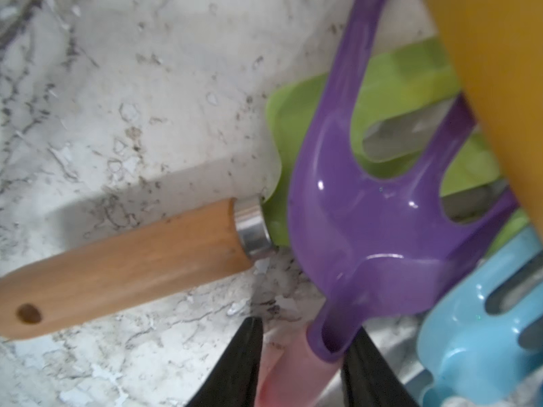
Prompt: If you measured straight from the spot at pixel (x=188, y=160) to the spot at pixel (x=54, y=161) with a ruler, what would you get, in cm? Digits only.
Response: 4.9

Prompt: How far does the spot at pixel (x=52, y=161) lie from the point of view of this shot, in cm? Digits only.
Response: 8.9

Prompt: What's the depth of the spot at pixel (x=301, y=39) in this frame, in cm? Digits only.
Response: 6.7

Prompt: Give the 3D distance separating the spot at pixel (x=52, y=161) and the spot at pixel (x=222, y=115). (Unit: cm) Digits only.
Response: 6.4

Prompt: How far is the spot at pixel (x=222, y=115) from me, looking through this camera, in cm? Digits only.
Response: 7.6

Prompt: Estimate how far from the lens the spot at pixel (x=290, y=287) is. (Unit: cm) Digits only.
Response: 9.2

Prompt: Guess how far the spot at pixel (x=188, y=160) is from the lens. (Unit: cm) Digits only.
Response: 8.2

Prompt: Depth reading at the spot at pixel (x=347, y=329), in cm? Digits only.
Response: 7.4

